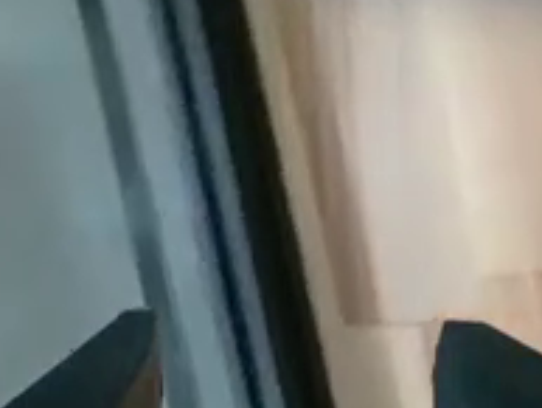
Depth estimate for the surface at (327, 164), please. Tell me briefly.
Roughly 23.7 cm.
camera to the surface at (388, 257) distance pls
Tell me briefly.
Roughly 23.0 cm from the viewpoint.
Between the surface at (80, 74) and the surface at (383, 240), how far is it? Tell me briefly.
It's about 157.5 cm.
